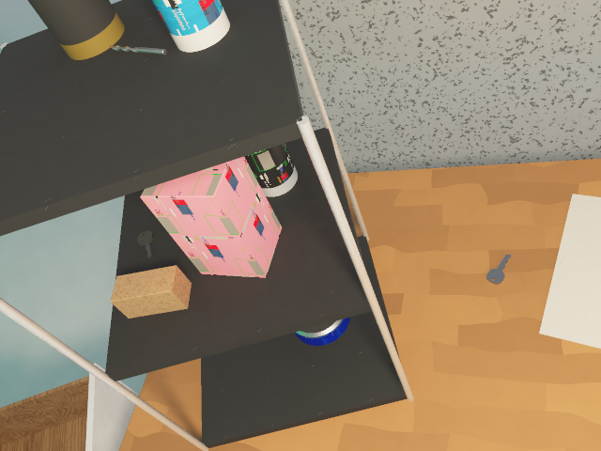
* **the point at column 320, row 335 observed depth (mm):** 730
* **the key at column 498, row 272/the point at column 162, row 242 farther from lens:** key at column 498, row 272
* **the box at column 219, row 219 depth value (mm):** 493
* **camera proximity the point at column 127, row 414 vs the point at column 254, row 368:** point at column 254, row 368
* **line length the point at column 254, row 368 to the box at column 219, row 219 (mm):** 341
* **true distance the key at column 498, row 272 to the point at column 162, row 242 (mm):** 450
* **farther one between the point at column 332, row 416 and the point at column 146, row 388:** point at column 146, row 388
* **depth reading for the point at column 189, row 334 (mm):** 549
